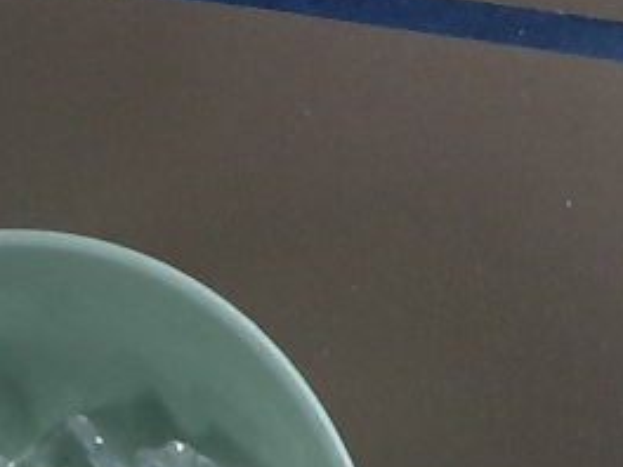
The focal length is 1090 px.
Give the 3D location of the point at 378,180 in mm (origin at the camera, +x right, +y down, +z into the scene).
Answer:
(15, -12, 250)

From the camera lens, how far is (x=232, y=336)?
194 millimetres

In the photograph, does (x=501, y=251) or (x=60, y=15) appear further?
(x=60, y=15)

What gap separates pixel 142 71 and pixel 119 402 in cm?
7.8

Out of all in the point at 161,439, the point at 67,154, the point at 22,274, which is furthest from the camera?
the point at 67,154

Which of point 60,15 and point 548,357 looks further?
point 60,15

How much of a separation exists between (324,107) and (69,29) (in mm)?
66

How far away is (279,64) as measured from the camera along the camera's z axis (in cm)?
25.7

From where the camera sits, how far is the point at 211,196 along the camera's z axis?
253 millimetres

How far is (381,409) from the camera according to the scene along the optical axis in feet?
0.792

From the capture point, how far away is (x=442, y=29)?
25.4 centimetres

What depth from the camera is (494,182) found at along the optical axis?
0.809 feet

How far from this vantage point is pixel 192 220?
0.828 ft

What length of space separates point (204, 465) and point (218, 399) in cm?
1.6

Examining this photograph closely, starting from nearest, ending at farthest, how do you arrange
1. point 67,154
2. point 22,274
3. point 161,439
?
point 22,274
point 161,439
point 67,154

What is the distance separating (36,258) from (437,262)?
90 mm

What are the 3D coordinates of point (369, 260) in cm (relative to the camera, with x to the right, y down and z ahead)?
(1.3, 0.6, 24.7)

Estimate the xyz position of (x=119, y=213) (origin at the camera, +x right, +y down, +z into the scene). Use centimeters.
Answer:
(-4.4, -0.5, 25.5)

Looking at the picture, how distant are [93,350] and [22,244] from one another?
36mm

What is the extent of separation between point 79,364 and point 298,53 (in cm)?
8.7

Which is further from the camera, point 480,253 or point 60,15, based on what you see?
point 60,15

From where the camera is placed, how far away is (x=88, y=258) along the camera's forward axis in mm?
196

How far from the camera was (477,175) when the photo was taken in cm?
24.7
